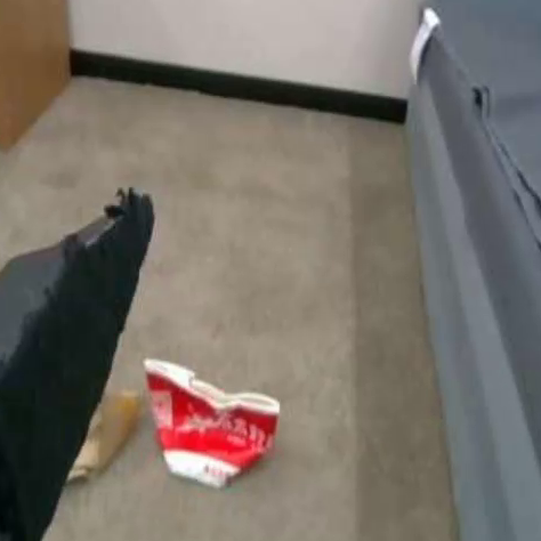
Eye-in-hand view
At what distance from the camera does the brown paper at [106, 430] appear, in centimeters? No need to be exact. 66 cm
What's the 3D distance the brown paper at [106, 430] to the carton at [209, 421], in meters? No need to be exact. 0.12 m
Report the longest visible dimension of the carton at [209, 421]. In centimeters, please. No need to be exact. 15 cm
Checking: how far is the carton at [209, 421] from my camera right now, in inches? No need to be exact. 26 in
